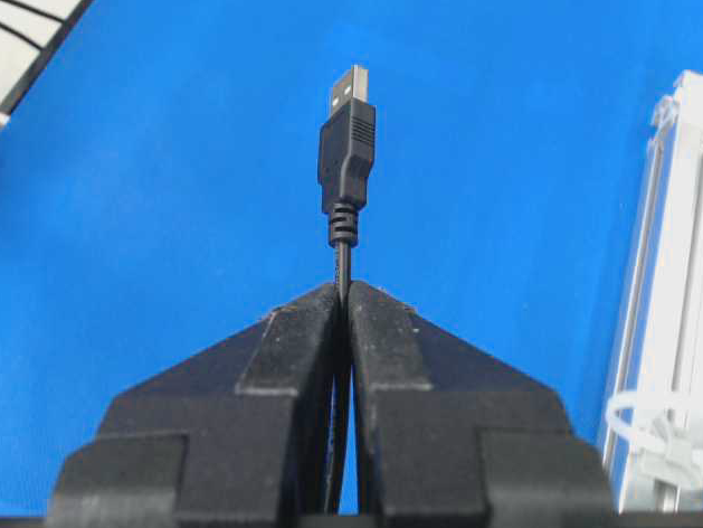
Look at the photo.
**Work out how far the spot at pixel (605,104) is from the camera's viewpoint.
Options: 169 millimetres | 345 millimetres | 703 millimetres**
345 millimetres

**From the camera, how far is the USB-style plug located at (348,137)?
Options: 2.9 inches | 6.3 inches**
6.3 inches

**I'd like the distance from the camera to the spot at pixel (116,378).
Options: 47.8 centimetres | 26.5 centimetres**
26.5 centimetres

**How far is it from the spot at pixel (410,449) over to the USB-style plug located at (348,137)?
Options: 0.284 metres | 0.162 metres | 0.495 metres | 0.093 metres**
0.093 metres

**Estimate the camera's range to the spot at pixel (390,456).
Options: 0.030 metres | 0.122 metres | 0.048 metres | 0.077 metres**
0.077 metres

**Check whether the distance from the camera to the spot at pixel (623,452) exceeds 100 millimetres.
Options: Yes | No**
Yes

